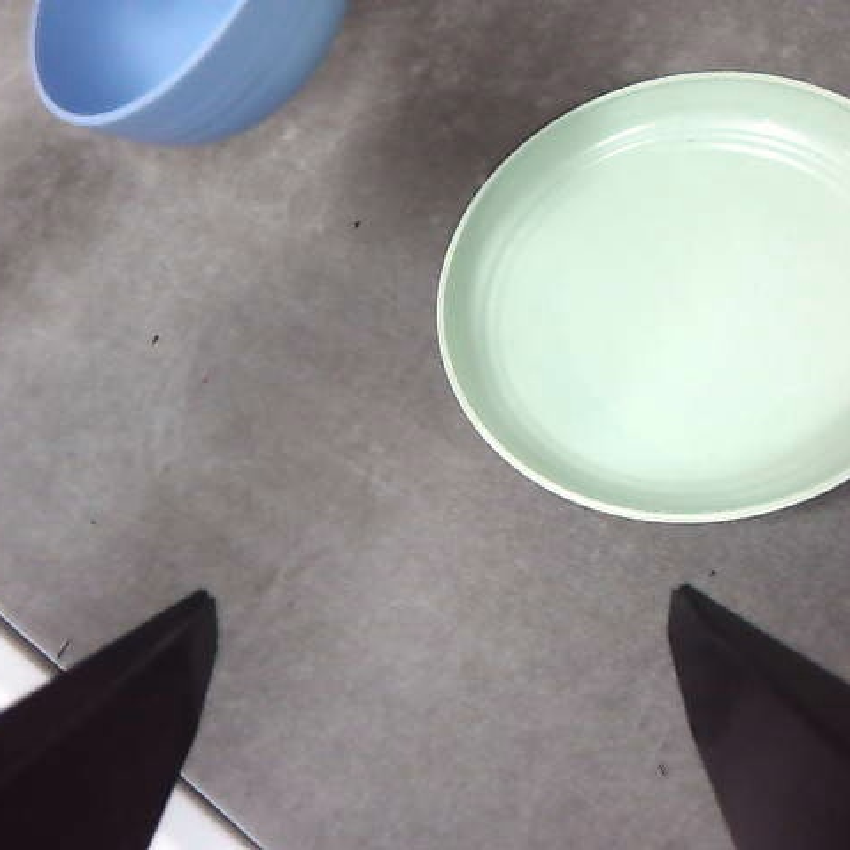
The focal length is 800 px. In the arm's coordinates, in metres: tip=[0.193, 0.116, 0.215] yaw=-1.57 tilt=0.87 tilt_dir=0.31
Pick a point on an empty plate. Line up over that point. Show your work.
Empty plate: pixel (709, 293)
Where the gripper would land: (623, 728)
Error right in the picture: about 0.053 m
Error up in the picture: about 0.169 m
Picture right, in the arm's axes = (cos(yaw), sin(yaw)) = (cos(-1.57), sin(-1.57)) = (0.001, -1.000)
Picture up, in the arm's axes = (-sin(yaw), cos(yaw)) = (1.000, 0.001)
Move = error right * picture right + error up * picture up = 0.053 * (0.001, -1.000) + 0.169 * (1.000, 0.001) = (0.169, -0.053) m
New position = tip + move = (0.193, 0.116) + (0.169, -0.053) = (0.362, 0.063) m
Length of the move = sqrt(0.169^2 + (-0.053)^2) = 0.177 m
Lined up already (within 0.02 m)? 0.177 >= 0.02, so no
